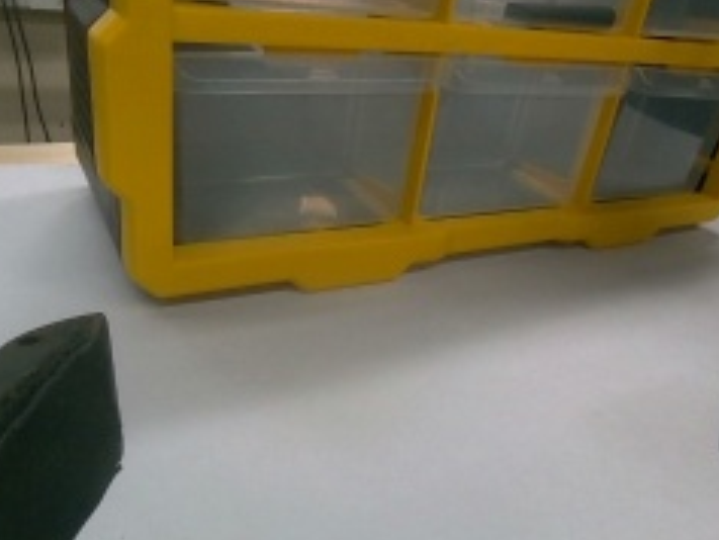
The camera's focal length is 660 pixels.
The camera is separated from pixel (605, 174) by 0.39 meters.
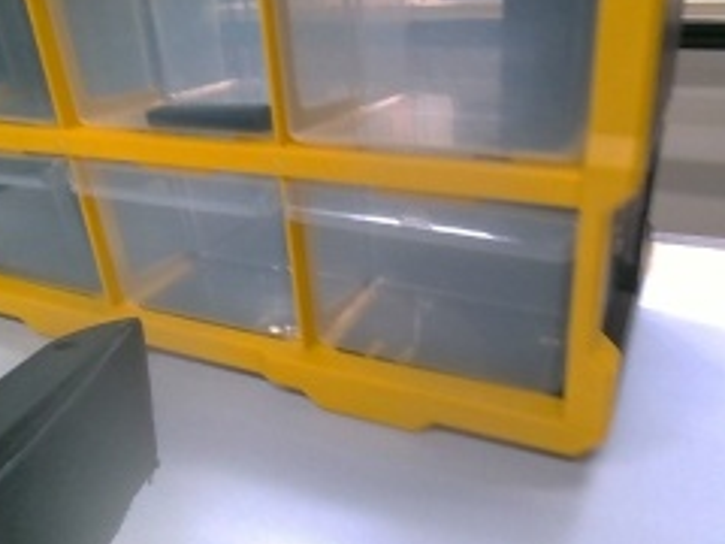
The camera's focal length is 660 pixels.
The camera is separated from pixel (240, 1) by 0.25 meters.
